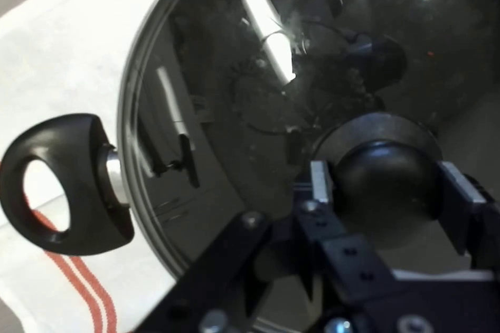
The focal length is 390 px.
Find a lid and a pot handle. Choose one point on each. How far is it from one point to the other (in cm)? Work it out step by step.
Lid: at (294, 41), depth ≈ 19.1 cm
Pot handle: at (65, 142), depth ≈ 20.8 cm
Gap across the image ≈ 13.3 cm
Depth gap = 20.8 - 19.1 = 1.7 cm
Distance = sqrt(gap across the image^2 + depth gap^2) = sqrt(13.3^2 + 1.7^2) = 13.4 cm
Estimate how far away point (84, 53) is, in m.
0.294
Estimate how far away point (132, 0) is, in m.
0.280
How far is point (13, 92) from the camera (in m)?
0.305
